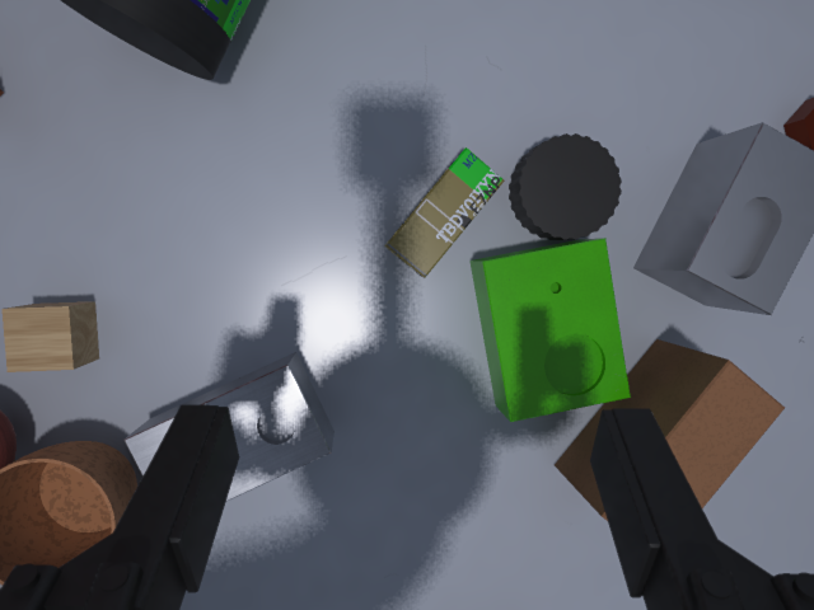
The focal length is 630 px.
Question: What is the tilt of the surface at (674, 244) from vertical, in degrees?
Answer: 0

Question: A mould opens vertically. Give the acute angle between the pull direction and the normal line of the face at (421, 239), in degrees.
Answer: 0

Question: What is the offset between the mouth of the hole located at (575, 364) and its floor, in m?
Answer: 0.003

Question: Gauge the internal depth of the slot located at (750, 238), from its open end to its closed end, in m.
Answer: 0.006

